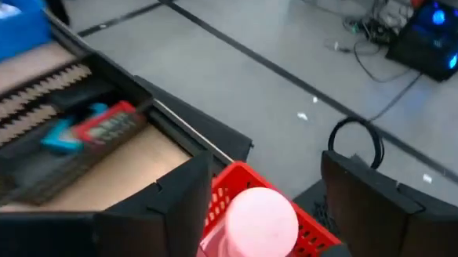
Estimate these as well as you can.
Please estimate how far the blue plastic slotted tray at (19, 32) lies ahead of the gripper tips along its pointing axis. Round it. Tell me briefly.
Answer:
25 cm from the fingertips.
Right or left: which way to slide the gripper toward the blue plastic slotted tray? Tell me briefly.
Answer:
Confirmed: left.
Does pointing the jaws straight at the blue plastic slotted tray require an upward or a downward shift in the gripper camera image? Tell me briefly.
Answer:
Up in the wrist-cam view.
